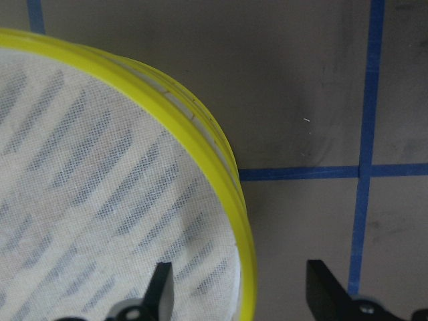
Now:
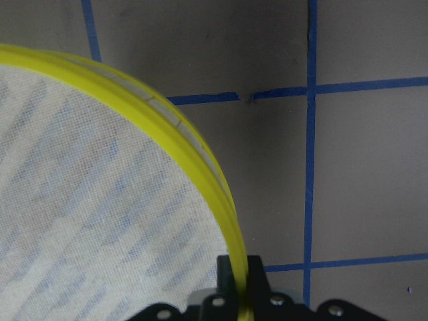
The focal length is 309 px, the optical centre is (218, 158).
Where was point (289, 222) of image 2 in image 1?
out of view
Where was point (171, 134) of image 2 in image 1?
moved
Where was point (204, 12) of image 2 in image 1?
out of view
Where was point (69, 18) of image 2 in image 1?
[348, 45]
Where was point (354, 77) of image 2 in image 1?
out of view
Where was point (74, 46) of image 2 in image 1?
[344, 85]
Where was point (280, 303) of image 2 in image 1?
on the gripper
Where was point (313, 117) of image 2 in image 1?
out of view
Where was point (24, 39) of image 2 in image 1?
[273, 71]
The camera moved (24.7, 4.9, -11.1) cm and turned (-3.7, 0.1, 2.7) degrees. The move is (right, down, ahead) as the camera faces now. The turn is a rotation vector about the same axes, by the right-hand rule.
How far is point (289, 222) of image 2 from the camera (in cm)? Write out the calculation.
In image 1: out of view, so can't triangulate
Depth by eye ≈ 40.8 cm
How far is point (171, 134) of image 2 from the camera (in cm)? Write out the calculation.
In image 1: it moved, so can't triangulate
Depth by eye ≈ 11.7 cm
